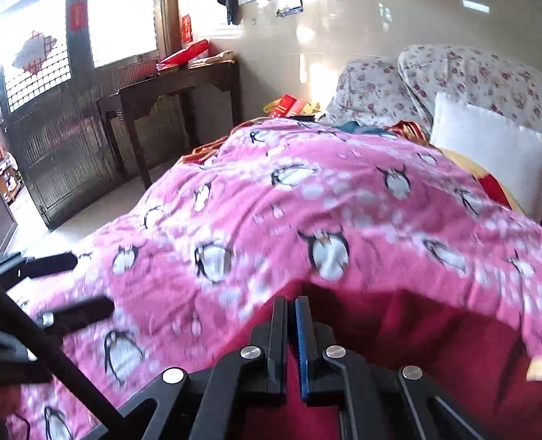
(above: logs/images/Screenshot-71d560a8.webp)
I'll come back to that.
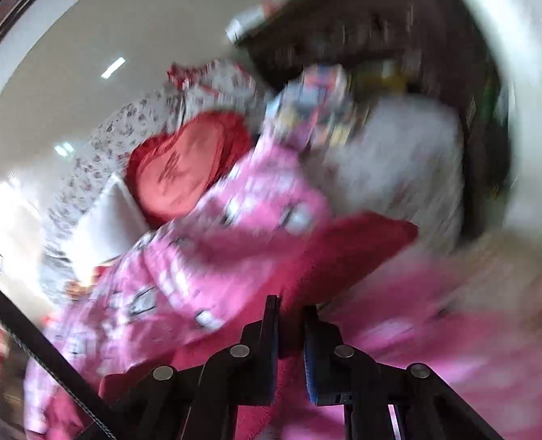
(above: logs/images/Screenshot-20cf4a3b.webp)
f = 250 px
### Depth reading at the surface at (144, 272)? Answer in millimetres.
about 334 mm

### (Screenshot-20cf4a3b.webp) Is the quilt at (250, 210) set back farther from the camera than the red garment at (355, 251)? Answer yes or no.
yes

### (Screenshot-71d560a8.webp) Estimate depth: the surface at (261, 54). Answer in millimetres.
about 1317 mm

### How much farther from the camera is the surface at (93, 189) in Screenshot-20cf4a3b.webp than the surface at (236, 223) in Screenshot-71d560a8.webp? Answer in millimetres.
497 mm

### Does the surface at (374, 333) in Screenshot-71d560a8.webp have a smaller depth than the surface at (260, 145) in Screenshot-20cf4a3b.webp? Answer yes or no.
yes

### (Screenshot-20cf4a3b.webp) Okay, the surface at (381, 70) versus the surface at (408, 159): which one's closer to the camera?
the surface at (408, 159)

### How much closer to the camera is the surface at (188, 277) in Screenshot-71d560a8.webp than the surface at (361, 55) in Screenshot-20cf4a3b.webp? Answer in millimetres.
259 mm

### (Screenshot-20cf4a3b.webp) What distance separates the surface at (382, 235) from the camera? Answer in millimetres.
about 135 mm

